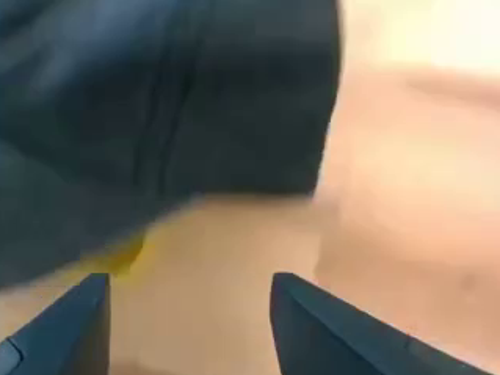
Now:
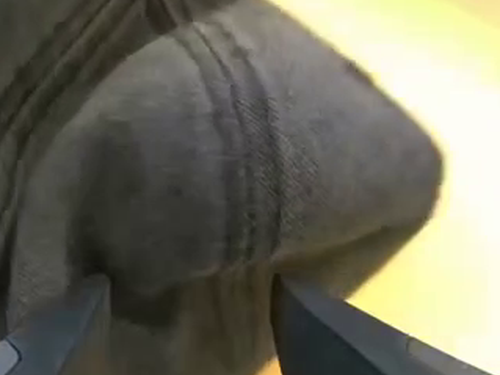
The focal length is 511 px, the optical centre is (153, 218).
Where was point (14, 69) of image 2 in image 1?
out of view
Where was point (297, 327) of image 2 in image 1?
on the gripper
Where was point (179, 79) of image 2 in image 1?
out of view
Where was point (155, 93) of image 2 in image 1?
out of view
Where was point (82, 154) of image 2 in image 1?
out of view
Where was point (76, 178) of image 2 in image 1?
out of view
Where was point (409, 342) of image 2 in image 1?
on the gripper
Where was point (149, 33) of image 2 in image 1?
out of view
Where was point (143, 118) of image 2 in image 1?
out of view
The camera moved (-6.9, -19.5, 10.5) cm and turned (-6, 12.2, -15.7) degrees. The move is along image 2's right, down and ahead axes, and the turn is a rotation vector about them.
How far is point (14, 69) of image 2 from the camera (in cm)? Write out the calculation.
In image 1: out of view, so can't triangulate
Estimated depth: about 11.1 cm
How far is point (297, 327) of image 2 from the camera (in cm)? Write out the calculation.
In image 1: it moves with the camera, so can't triangulate
Estimated depth: about 9.1 cm
